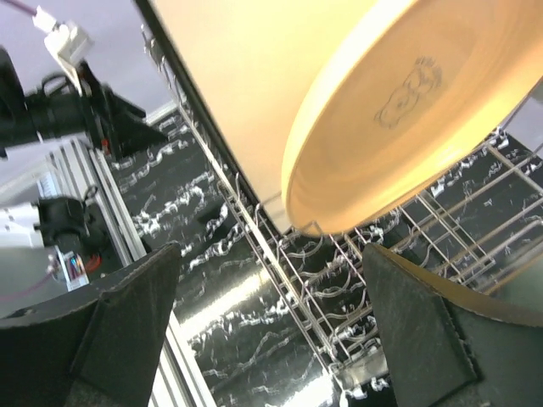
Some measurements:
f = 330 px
How far away does the surface at (293,225) sit from the point where this was shot in cm?
=> 18.9 cm.
Is the surface at (332,265) less than 80 cm away from where the picture was taken? (Y/N)
=> Y.
In this picture, how far from the camera is the surface at (350,366) in cm?
=> 51.2 cm.
Say the depth of the surface at (453,241). Give it in cm.
=> 56.0 cm.
How distant is the surface at (350,366) from the surface at (61,192) in cm?
=> 72.2 cm.
How far is the surface at (317,303) from where the picture was taken in cm?
=> 55.9 cm.
